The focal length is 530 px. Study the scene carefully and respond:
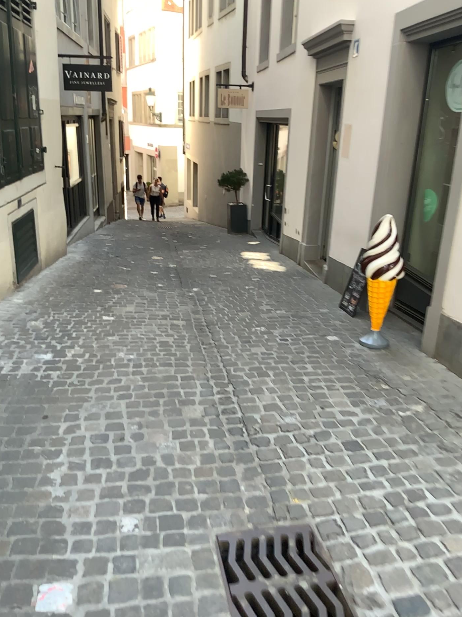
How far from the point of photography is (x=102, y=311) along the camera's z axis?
4642 millimetres

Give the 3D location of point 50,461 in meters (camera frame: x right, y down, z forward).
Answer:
(-0.80, 0.67, 2.36)

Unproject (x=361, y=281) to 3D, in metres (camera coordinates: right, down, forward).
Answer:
(1.18, -0.24, 4.79)

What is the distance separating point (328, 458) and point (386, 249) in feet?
5.95

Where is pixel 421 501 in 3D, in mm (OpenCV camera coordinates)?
(761, 770, 2129)

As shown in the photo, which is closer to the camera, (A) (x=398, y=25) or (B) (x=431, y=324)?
(B) (x=431, y=324)

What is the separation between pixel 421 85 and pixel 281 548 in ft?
12.8

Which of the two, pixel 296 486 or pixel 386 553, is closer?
pixel 386 553

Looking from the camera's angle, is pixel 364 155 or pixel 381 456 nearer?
pixel 381 456

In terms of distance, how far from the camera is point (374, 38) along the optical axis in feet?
15.2

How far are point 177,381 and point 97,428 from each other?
0.67 meters

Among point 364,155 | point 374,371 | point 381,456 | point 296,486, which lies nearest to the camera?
point 296,486

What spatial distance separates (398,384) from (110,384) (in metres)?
1.72

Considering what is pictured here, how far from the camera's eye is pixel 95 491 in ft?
7.14

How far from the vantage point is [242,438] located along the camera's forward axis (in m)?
2.58

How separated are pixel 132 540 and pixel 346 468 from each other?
97 centimetres

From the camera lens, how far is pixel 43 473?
227cm

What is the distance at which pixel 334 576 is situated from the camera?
181 cm

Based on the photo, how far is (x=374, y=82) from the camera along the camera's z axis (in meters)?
4.64

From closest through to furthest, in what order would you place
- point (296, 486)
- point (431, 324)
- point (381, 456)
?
1. point (296, 486)
2. point (381, 456)
3. point (431, 324)

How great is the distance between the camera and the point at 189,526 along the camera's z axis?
2014mm

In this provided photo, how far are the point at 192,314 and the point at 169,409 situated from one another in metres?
1.87

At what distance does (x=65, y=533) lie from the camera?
76.5 inches
